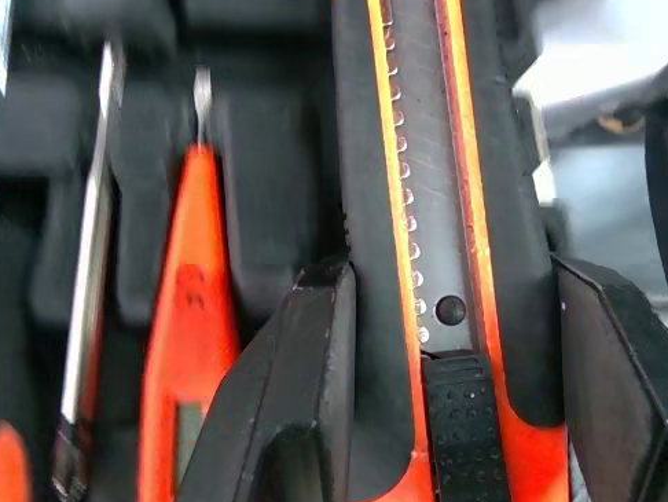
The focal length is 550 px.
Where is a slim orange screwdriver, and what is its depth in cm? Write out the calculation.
Pixel: (193, 351)
Endpoints: (155, 316), (235, 330)
Span in pixels = √((235 - 155)² + (330 - 316)²) = 81 px
Actual span ≈ 1.5 cm
Distance from the camera = focal length × actual span / span in pixels = 550 × 1.5 / 81 = 10.2 cm
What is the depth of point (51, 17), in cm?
12.6
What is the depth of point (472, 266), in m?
0.10
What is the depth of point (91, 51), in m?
0.12
